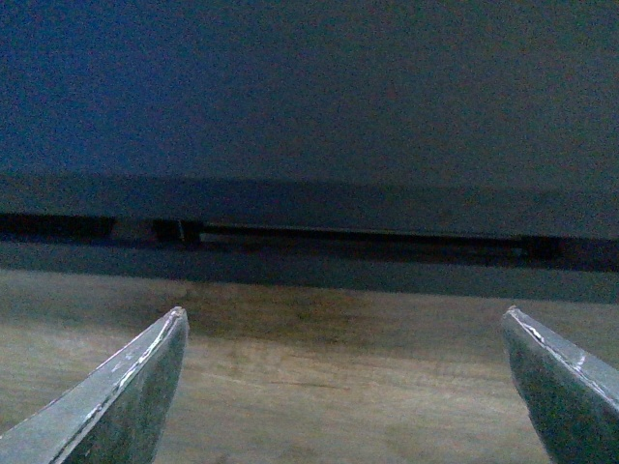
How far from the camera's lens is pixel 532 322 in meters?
0.092

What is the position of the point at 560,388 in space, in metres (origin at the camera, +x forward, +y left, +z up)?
(0.080, -0.053, -0.032)

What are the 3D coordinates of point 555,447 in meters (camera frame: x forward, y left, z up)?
(0.083, -0.053, -0.046)

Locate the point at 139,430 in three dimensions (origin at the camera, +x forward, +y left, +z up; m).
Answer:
(0.079, 0.035, -0.040)

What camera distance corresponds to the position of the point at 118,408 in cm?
7.1

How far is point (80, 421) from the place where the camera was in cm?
6.3

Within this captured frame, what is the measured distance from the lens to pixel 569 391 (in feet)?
0.256

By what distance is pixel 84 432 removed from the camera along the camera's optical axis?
0.205 ft

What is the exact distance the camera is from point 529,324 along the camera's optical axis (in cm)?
9.1

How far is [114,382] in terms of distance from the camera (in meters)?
0.072

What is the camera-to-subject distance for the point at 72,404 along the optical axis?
0.066 m

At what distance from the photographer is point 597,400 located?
7.1cm
